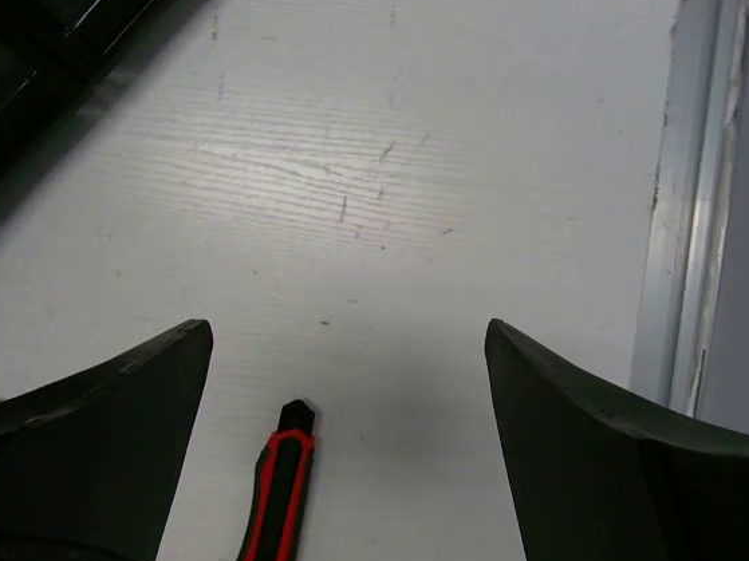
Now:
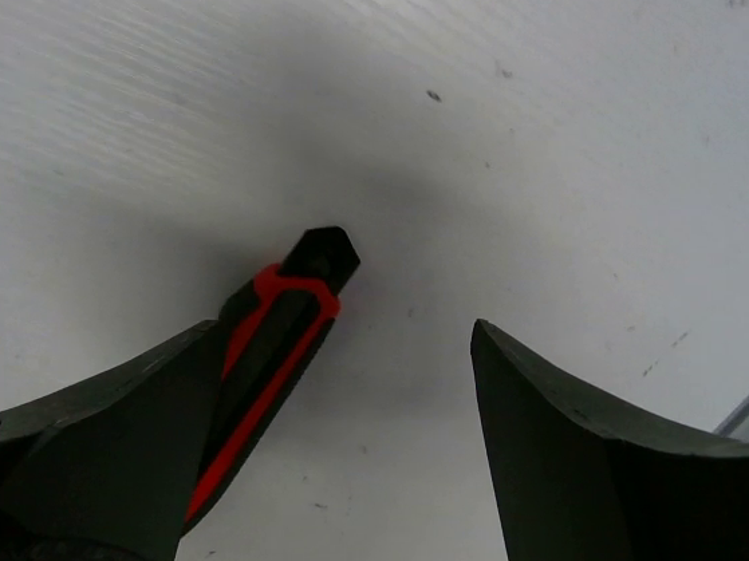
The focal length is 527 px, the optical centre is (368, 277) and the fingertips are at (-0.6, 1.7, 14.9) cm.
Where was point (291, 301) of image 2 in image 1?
[287, 446]
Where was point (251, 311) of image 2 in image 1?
[265, 456]
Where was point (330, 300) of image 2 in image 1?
[302, 438]
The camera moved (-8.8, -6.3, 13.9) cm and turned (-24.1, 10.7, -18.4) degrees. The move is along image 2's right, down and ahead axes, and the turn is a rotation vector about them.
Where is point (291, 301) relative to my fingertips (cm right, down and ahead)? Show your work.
Match in image 1: (287, 446)
Lens distortion: small
Corrected for the turn = (287, 446) rotated by (24.1, -10.7, 18.4) degrees = (172, 174)
Parallax in y = 174 - 301 = -127 px
Pixels from centre = 174 - 277 = -103 px
Depth = (focal length * move down - pixels from centre * move ahead) / parallax = (527 * (-6.3) - (-103) * 13.9) / (-127) = (-3320.1 - (-1431.7)) / (-127) = -1888.4 / (-127) = 14.9 cm
Right of the camera = (x - centre x) * depth / focal length = (291 - 368) * 14.9 / 527 = -2.2 cm
Down from the camera = (y - centre y) * depth / focal length = (301 - 277) * 14.9 / 527 = 0.7 cm
Offset = (right, down, depth) - fingertips = (-2.2, 0.7, 14.9) - (-0.6, 1.7, 14.9) = (-1.6, -1.0, 0.0) cm
Is that point where the fingertips would close? maybe
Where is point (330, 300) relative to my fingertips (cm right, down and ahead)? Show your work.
Match in image 1: (302, 438)
Lens distortion: small
Corrected for the turn = (302, 438) rotated by (24.1, -10.7, 18.4) degrees = (189, 171)
Parallax in x = 189 - 330 = -141 px
Pixels from centre = 189 - 368 = -179 px
Depth = (focal length * move right - pixels from centre * move ahead) / parallax = (527 * (-8.8) - (-179) * 13.9) / (-141) = (-4637.6 - (-2488.1)) / (-141) = -2149.5 / (-141) = 15.2 cm
Right of the camera = (x - centre x) * depth / focal length = (330 - 368) * 15.2 / 527 = -1.1 cm
Down from the camera = (y - centre y) * depth / focal length = (300 - 277) * 15.2 / 527 = 0.7 cm
Offset = (right, down, depth) - fingertips = (-1.1, 0.7, 15.2) - (-0.6, 1.7, 14.9) = (-0.5, -1.0, 0.3) cm
Is that point where the fingertips would close? maybe
